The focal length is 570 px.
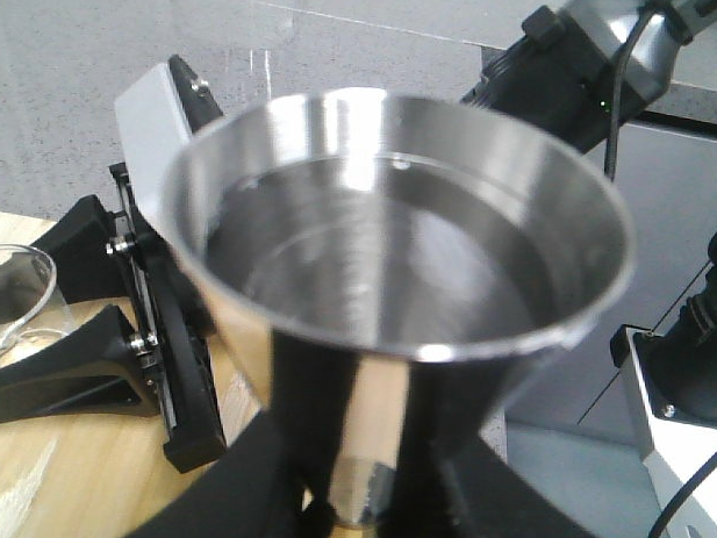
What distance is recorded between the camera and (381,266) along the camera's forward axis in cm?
11.3

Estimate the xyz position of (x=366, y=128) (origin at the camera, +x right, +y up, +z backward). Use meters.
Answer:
(0.001, 0.026, -0.104)

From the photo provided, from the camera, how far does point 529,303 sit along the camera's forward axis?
0.102 m

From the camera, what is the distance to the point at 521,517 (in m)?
0.066

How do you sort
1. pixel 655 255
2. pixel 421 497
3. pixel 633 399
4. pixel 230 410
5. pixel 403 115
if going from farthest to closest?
pixel 655 255 → pixel 633 399 → pixel 230 410 → pixel 403 115 → pixel 421 497

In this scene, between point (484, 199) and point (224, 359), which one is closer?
point (484, 199)

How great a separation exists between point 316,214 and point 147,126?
0.328 feet

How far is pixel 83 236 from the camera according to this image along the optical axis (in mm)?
253

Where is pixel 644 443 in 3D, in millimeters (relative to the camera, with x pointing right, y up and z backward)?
(207, -126, -425)

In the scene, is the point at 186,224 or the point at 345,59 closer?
the point at 186,224

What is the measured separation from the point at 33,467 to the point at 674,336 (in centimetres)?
42.0

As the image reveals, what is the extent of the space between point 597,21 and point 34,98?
1.349 feet

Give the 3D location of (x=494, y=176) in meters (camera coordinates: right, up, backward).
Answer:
(0.024, 0.017, -0.102)

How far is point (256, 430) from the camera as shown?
81mm

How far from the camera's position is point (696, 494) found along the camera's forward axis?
0.362 metres

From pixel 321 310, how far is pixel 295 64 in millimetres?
483

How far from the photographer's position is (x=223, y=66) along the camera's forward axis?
52.2cm

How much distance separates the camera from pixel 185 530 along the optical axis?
2.43 inches

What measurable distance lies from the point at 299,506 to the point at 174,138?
0.132 m

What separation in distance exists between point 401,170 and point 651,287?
0.900 metres

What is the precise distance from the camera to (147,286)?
24.4 cm

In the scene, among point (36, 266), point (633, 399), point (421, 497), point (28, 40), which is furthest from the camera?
point (28, 40)

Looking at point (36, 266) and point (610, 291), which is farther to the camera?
point (36, 266)
